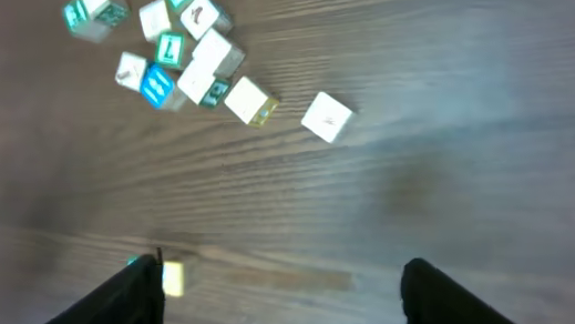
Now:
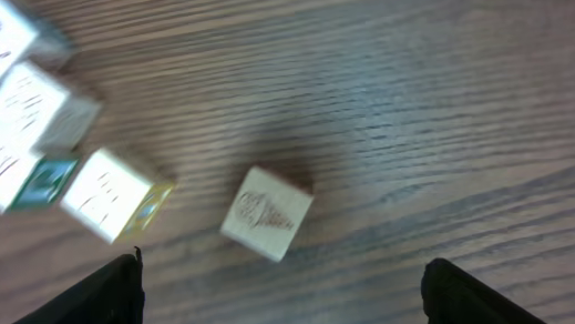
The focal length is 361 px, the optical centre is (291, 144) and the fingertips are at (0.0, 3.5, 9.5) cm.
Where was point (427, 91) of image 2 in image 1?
[434, 59]
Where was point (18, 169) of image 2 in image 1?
[205, 83]
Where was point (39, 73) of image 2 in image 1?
[219, 35]
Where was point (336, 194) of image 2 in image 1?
[369, 117]
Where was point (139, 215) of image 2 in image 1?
[259, 114]
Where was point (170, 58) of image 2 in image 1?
[283, 30]
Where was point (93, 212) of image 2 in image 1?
[237, 109]
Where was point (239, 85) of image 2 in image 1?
[321, 49]
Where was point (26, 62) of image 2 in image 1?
[212, 29]
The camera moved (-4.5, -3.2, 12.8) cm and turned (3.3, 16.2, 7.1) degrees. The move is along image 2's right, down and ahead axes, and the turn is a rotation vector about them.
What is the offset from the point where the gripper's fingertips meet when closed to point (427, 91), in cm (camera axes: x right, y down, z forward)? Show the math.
Same point in image 1: (434, 59)
Lens distortion: small
Without the rotation = (434, 59) rotated by (-3.3, -16.2, -7.1) degrees = (315, 76)
Shift in x = 315 - 427 = -112 px
Pixels from centre = 315 - 291 = 24 px
Depth = (focal length × move right - pixels from centre × move ahead) / shift = (361 × (-4.5) - 24 × 12.8) / (-112) = (-1624.5 - 307.2) / (-112) = -1931.7 / (-112) = 17.2 cm
Right of the camera = (x - centre x) × depth / focal length = (427 - 291) × 17.2 / 361 = 6.5 cm
Down from the camera = (y - centre y) × depth / focal length = (91 - 144) × 17.2 / 361 = -2.5 cm
Offset = (right, down, depth) - fingertips = (6.5, -2.5, 17.2) - (0.0, 3.5, 9.5) = (6.5, -6.0, 7.7) cm
Would the fingertips close on that exact spot? no
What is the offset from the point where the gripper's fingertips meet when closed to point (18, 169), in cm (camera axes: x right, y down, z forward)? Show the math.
Same point in image 1: (205, 83)
Lens distortion: small
Without the rotation = (205, 83) rotated by (-3.3, -16.2, -7.1) degrees = (81, 117)
Shift in x = 81 - 18 = 63 px
Pixels from centre = 81 - 291 = -210 px
Depth = (focal length × move right - pixels from centre × move ahead) / shift = (361 × (-4.5) - (-210) × 12.8) / 63 = (-1624.5 - (-2688)) / 63 = 1063.5 / 63 = 16.9 cm
Right of the camera = (x - centre x) × depth / focal length = (18 - 291) × 16.9 / 361 = -12.8 cm
Down from the camera = (y - centre y) × depth / focal length = (169 - 144) × 16.9 / 361 = 1.2 cm
Offset = (right, down, depth) - fingertips = (-12.8, 1.2, 16.9) - (0.0, 3.5, 9.5) = (-12.8, -2.3, 7.4) cm
Would the fingertips close on that exact spot? no
